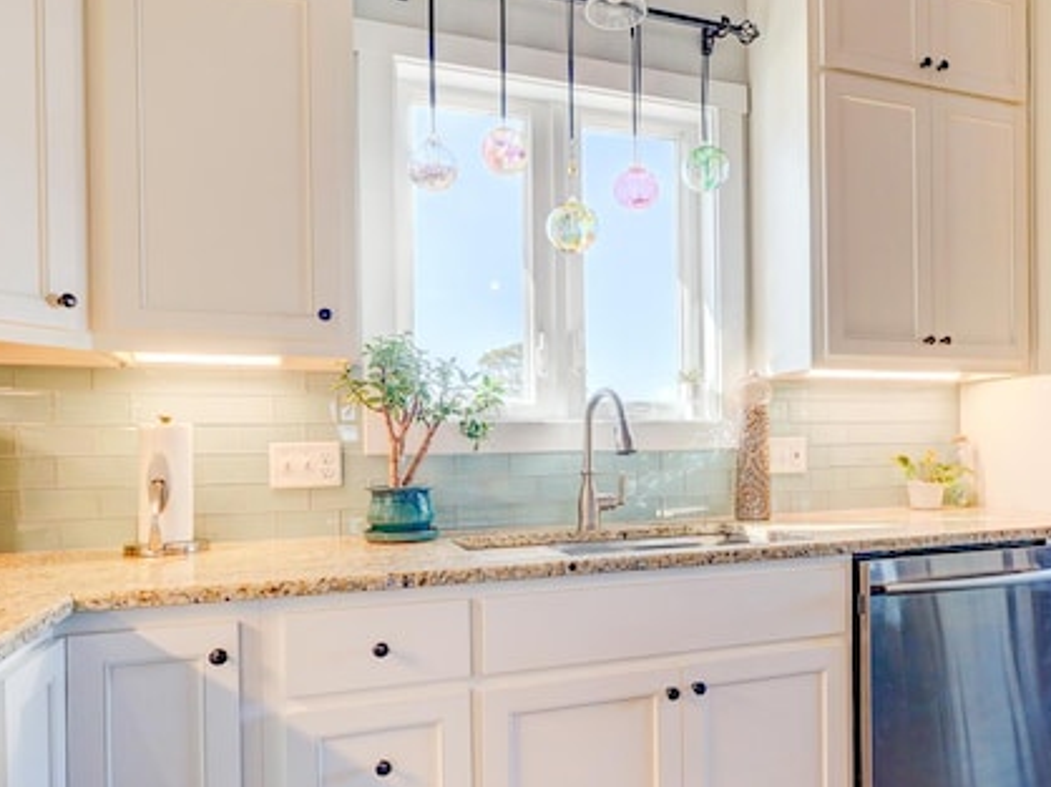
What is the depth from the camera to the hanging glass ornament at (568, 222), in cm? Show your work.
Edges: (571, 197), (571, 253)
Physical span parallel to the image plane ≈ 14.5 cm
Span in the image = 253 - 197 = 56 px
Focal length ≈ 860 px
Depth = focal length · physical span / span in the image = 860 · 14.5 / 56 = 222.7 cm
